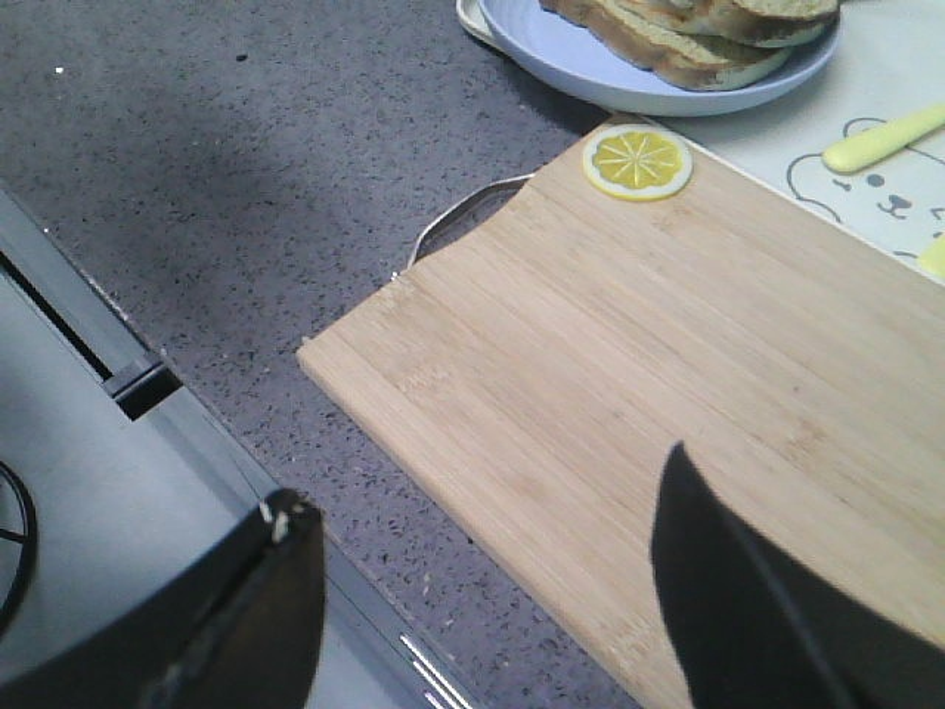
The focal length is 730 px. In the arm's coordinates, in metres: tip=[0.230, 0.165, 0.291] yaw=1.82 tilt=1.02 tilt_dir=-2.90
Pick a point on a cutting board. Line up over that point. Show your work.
Cutting board: pixel (665, 340)
Going straight down, the gripper lands: below the image
Gap right in the image ≈ 0.085 m
Gap up in the image ≈ 0.156 m
Image right, in the arm's axes = (cos(yaw), sin(yaw)) = (cos(1.82), sin(1.82)) = (-0.247, 0.969)
Image up, in the arm's axes = (-sin(yaw), cos(yaw)) = (-0.969, -0.247)
Move = gap right * image right + gap up * image up = 0.085 * (-0.247, 0.969) + 0.156 * (-0.969, -0.247) = (-0.172, 0.044) m
Goal = tip + move = (0.230, 0.165) + (-0.172, 0.044) = (0.058, 0.209) m
Length of the move = sqrt((-0.172)^2 + 0.044^2) = 0.178 m
Lined up already (within 0.02 m)? 0.178 >= 0.02, so no
